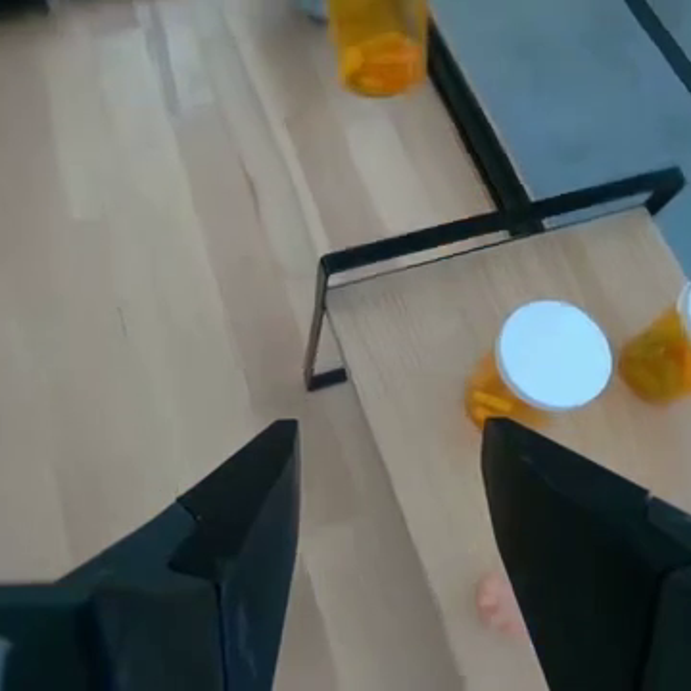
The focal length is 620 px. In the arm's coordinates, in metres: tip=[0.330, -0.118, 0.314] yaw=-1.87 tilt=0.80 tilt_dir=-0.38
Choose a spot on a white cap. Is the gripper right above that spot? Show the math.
White cap: at (551, 346)
Spot straight below the gripper: (319, 577)
Gap right in the picture ≈ 0.082 m
Gap up in the picture ≈ 0.073 m
Picture right, in the arm's axes = (cos(yaw), sin(yaw)) = (cos(-1.87), sin(-1.87)) = (-0.295, -0.956)
Picture up, in the arm's axes = (-sin(yaw), cos(yaw)) = (0.956, -0.295)
Move = gap right · picture right + gap up · picture up = 0.082 · (-0.295, -0.956) + 0.073 · (0.956, -0.295) = (0.046, -0.100) m
New position = tip + move = (0.330, -0.118) + (0.046, -0.100) = (0.376, -0.218) m
Length of the move = √(0.046² + (-0.100)²) = 0.110 m
Lined up (within 0.02 m)? 0.110 ≥ 0.02, so no
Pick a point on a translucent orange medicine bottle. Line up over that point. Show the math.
Translucent orange medicine bottle: at (377, 27)
Spot straight below the gripper: (319, 577)
Gap right in the picture ≈ 0.008 m
Gap up in the picture ≈ 0.192 m
Picture right, in the arm's axes = (cos(yaw), sin(yaw)) = (cos(-1.87), sin(-1.87)) = (-0.295, -0.956)
Picture up, in the arm's axes = (-sin(yaw), cos(yaw)) = (0.956, -0.295)
Move = gap right · picture right + gap up · picture up = 0.008 · (-0.295, -0.956) + 0.192 · (0.956, -0.295) = (0.181, -0.064) m
New position = tip + move = (0.330, -0.118) + (0.181, -0.064) = (0.511, -0.182) m
Length of the move = √(0.181² + (-0.064)²) = 0.192 m
Lined up to begin with (within 0.02 m)? 0.192 ≥ 0.02, so no
